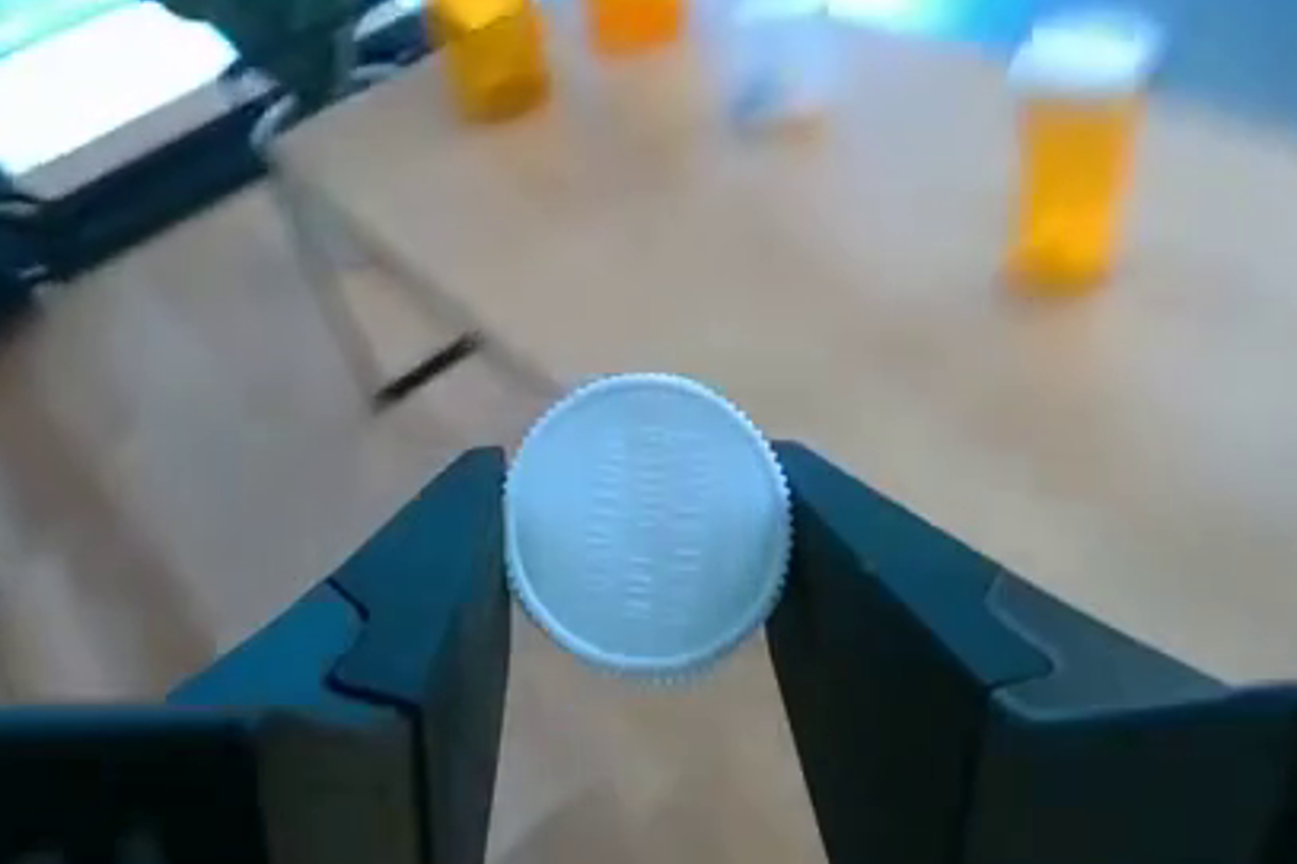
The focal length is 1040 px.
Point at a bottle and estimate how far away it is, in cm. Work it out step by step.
Pixel: (651, 521)
Opposite edges: (646, 374), (646, 677)
Size in pixels = 677 − 374 = 303 px
True size ≈ 2.7 cm
Depth = focal length × true size ÷ size in pixels = 1040 × 2.7 ÷ 303 = 9.3 cm
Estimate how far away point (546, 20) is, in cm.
43.5
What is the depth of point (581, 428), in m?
0.094
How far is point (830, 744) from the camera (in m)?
0.082
